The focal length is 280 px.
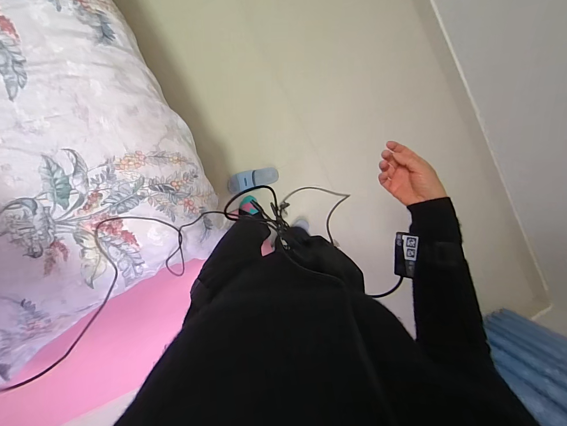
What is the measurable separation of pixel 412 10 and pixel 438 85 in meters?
0.400

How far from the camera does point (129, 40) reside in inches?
32.81

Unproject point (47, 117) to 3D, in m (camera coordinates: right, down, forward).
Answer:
(-0.634, -0.257, 0.766)

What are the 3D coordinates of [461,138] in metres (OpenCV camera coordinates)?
(0.991, -0.413, 1.587)

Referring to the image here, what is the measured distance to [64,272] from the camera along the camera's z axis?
2.637ft

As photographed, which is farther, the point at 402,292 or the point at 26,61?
the point at 26,61

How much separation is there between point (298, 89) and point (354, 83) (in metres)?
0.389

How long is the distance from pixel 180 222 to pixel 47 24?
24.16 inches

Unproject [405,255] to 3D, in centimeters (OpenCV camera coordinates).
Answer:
(18.9, 6.5, 44.1)

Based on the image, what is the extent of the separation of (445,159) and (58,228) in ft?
6.264

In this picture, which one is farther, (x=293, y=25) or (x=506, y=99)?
(x=293, y=25)

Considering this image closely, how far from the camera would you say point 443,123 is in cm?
163.9

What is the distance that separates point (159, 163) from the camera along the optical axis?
32.50 inches

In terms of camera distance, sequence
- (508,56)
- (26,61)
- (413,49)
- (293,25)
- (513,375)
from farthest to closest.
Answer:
(293,25) > (413,49) > (513,375) > (508,56) > (26,61)

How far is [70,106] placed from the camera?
2.524 feet

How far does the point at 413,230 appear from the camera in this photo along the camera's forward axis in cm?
48.2

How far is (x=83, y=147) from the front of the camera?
783mm

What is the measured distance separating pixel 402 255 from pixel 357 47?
5.840 ft

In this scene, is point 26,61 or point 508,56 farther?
point 508,56

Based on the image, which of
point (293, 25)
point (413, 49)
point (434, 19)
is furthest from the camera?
point (293, 25)

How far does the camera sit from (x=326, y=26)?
1.787 m

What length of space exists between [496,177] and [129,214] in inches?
68.53

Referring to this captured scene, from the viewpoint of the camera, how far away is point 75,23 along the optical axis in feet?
2.492
